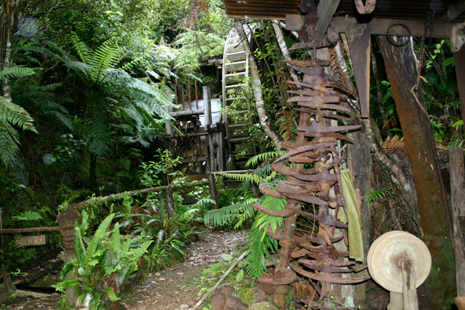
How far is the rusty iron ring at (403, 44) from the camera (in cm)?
297.9
